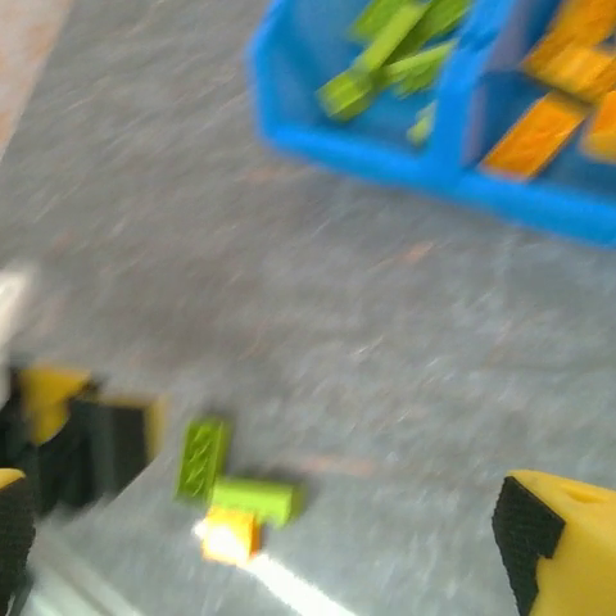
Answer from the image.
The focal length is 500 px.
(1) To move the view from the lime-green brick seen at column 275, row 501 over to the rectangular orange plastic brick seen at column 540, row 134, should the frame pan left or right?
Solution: right
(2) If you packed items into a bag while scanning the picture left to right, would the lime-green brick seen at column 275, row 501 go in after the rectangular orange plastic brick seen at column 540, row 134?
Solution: no
